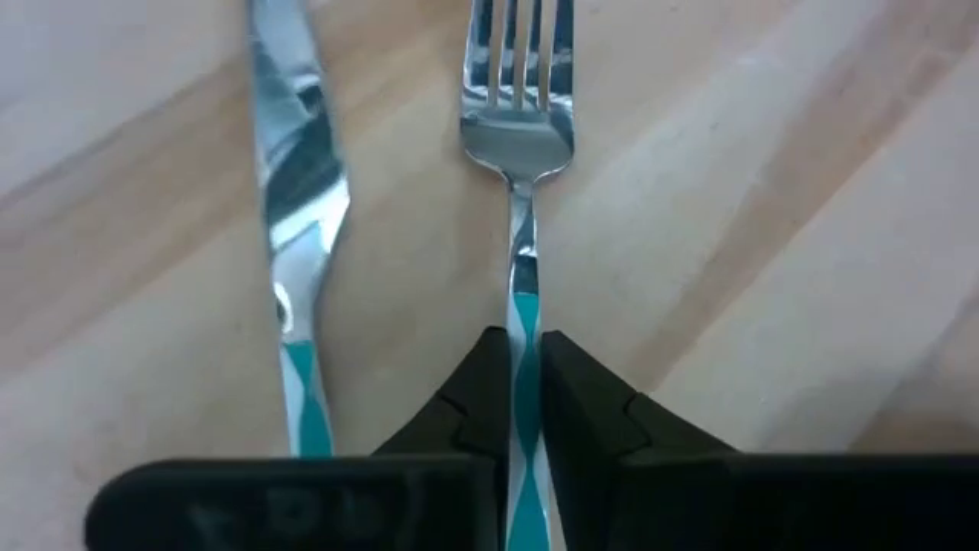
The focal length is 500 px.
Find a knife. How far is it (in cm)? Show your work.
Pixel: (300, 167)
Opposite edges: (266, 230), (343, 221)
Size in pixels = √((343 − 266)² + (230 − 221)²) = 78 px
True size ≈ 1.6 cm
Depth = focal length × true size / size in pixels = 500 × 1.6 / 78 = 10.3 cm
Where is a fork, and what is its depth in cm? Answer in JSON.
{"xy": [517, 109], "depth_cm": 11.9}
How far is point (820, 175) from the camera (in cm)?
13.5
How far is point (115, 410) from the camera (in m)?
0.094
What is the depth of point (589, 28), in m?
0.130
